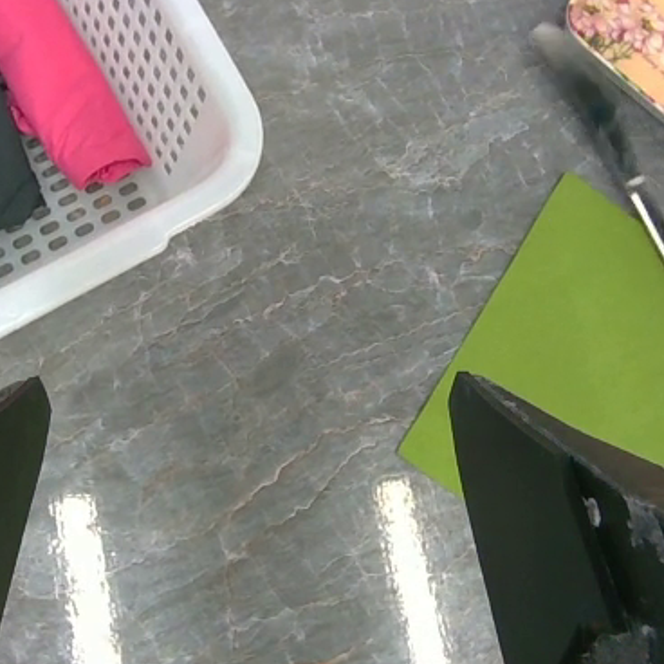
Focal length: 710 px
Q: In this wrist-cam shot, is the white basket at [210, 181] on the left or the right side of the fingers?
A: Left
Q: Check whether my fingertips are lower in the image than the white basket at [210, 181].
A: Yes
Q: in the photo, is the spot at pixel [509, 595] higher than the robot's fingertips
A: No
